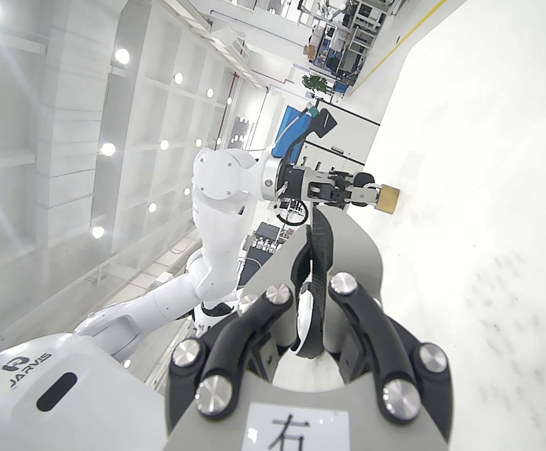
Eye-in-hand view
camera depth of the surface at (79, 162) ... 11.3 ft
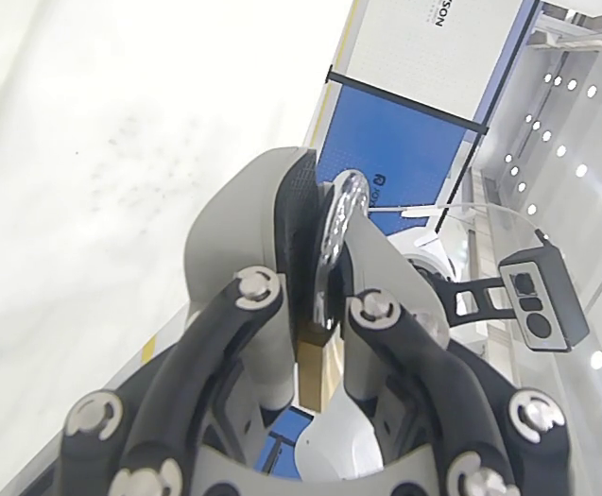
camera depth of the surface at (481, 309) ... 1.2 ft
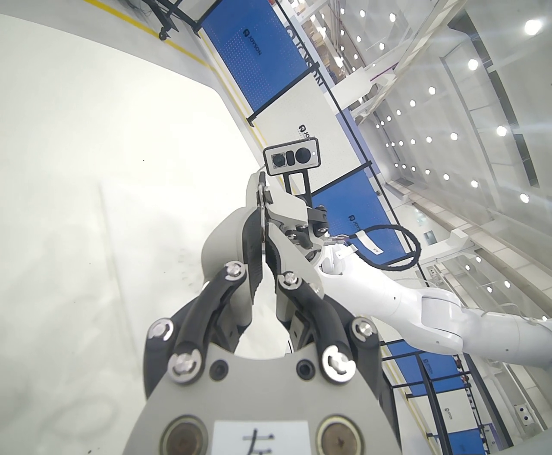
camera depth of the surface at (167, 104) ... 1.2 ft
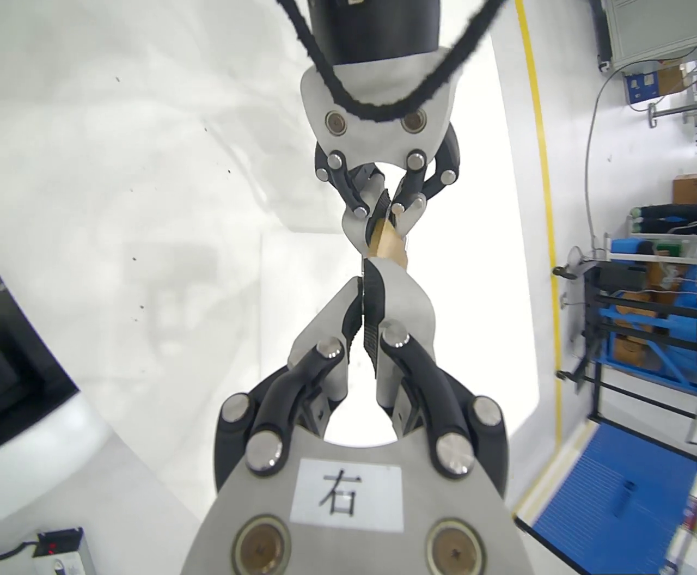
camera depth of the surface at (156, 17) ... 0.6 ft
